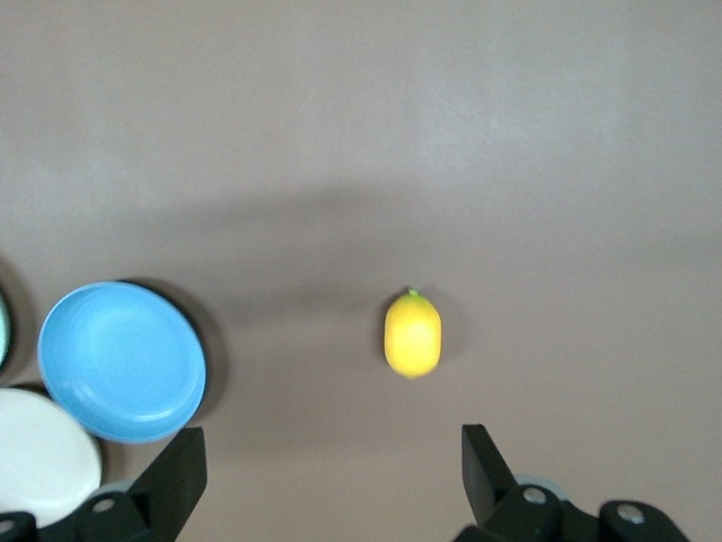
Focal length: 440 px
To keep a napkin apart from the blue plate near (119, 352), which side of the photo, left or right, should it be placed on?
Right.
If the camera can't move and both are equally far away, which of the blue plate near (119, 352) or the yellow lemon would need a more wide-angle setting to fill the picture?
The blue plate.
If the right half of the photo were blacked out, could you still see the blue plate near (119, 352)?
Yes.
